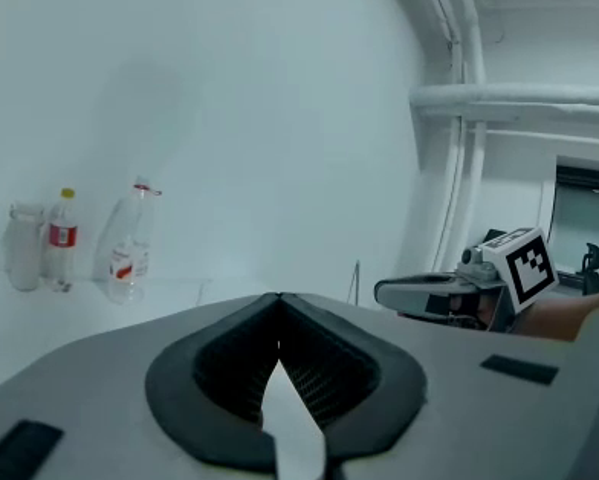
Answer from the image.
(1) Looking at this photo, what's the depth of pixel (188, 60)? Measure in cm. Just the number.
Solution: 45.5
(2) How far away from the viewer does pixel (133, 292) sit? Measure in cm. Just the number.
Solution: 49.8
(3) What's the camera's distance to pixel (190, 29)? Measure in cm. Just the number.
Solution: 41.8
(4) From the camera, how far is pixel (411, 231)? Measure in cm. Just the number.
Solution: 203.1
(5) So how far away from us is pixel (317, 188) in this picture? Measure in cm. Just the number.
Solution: 100.0
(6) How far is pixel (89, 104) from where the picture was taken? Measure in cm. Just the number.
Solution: 33.9
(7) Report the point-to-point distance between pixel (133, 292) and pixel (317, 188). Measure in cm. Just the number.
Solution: 78.7
